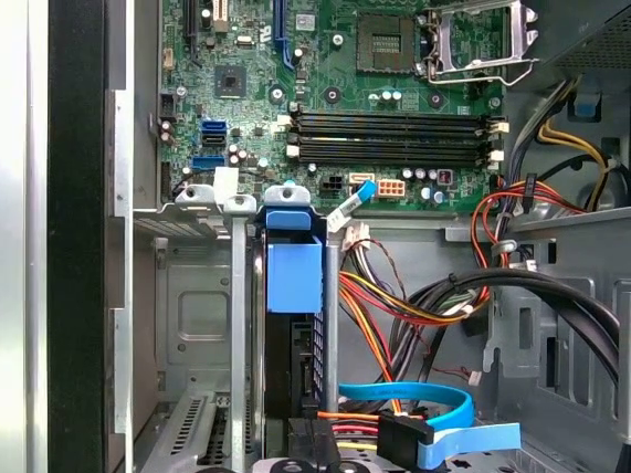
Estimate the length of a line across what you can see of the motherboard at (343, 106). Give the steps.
Real size ≈ 24.4 cm
Edge pixels: (159, 106), (502, 106)
Size in pixels = 502 − 159 = 343 px
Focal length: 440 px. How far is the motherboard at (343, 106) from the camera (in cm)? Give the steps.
Depth = focal length × real size / size in pixels = 440 × 24.4 / 343 = 31.3 cm
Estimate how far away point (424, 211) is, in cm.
32.3
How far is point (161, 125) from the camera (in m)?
0.29
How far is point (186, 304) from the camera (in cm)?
31.8
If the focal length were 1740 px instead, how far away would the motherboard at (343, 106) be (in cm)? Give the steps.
Depth = focal length × real size / size in pixels = 1740 × 24.4 / 343 = 123.8 cm
